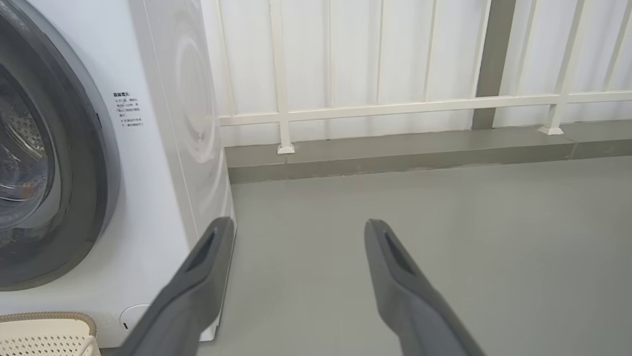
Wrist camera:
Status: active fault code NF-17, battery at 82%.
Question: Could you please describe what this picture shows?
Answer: A white front-loading washing machine stands on a grey floor beside a pale railing, with part of a light-coloured basket at the lower left and two grey gripper fingers in front.

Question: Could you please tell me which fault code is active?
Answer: The active fault code is NF-17.

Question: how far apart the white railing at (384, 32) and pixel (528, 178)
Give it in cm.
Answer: I get 72 centimeters.

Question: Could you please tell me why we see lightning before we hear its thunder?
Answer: Light travels much faster through air than sound does.

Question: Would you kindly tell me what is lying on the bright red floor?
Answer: The floor is grey, not red.

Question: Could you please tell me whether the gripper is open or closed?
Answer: It's open.

